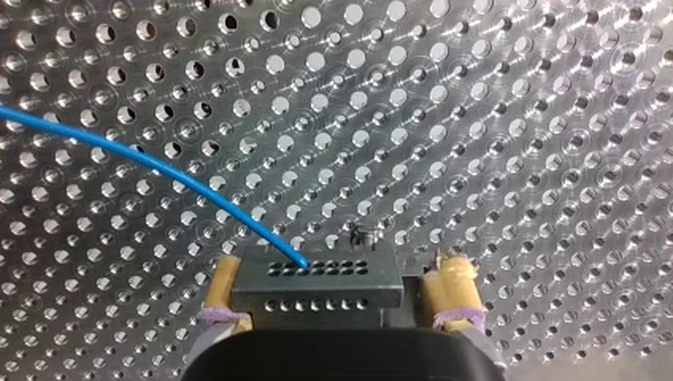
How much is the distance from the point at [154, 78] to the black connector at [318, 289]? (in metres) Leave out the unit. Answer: 0.172
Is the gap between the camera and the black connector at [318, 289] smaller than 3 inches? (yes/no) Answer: no
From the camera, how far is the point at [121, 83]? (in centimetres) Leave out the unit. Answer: 24.2
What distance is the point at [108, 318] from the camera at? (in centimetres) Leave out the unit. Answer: 30.0
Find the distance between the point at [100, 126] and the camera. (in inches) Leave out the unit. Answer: 9.9
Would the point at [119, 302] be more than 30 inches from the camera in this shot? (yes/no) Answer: no
